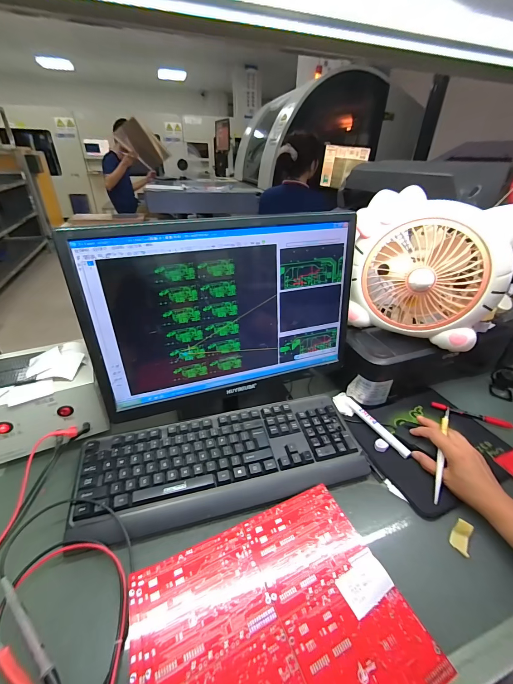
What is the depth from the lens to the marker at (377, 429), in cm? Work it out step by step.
Edges: (348, 401), (409, 457)
Actual span parallel to the image plane ~ 15.4 cm
Span in the image = sqrt((409 - 348)**2 + (457 - 401)**2) = 83 px
Focal length ~ 290 px
Depth = focal length * actual span / span in the image = 290 * 15.4 / 83 = 53.8 cm
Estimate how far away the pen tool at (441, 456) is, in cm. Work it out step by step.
Edges: (445, 410), (436, 505)
Actual span parallel to the image plane ~ 15.1 cm
Span in the image = sqrt((445 - 436)**2 + (505 - 410)**2) = 95 px
Depth = focal length * actual span / span in the image = 290 * 15.1 / 95 = 46.1 cm
